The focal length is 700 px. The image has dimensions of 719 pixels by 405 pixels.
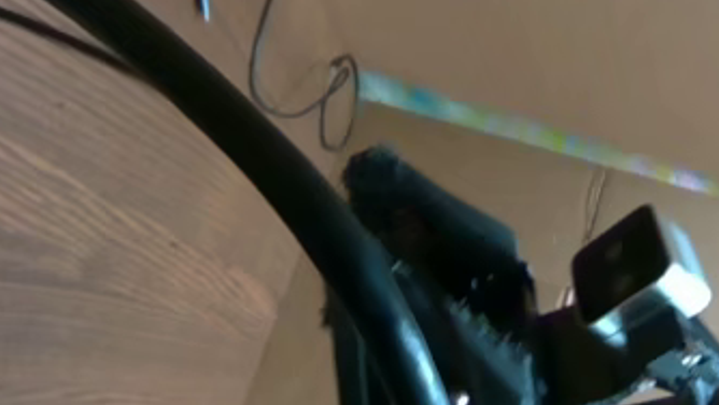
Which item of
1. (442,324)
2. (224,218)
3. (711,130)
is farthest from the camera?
(711,130)

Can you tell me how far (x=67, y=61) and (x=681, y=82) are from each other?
0.677 metres

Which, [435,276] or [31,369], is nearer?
[435,276]

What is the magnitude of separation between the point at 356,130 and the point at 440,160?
0.152 meters

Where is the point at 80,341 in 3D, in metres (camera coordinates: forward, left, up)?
(0.643, 0.240, -0.121)

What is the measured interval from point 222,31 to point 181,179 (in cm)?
15.3

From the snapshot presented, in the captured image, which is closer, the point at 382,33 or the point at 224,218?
the point at 224,218

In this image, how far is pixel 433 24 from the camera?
3.032 feet

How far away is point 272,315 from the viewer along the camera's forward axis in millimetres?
1111

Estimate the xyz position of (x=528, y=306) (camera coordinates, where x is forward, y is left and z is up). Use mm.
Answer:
(266, -66, -41)

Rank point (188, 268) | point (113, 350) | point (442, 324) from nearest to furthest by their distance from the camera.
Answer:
1. point (442, 324)
2. point (113, 350)
3. point (188, 268)

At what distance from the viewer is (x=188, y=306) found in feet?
2.705

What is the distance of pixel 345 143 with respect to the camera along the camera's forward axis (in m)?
1.192

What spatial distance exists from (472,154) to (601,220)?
238 mm

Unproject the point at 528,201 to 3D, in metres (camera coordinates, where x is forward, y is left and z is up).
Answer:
(1.113, -0.276, 0.002)

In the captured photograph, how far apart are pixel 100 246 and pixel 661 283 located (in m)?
0.514

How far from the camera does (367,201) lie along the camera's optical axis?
26.7 cm

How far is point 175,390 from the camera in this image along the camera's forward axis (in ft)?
2.787

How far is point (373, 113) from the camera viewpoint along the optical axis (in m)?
1.198

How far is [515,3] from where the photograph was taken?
31.53 inches

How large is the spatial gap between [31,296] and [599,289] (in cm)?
46.2

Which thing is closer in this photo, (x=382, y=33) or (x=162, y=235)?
(x=162, y=235)

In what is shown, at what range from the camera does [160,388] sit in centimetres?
81.3
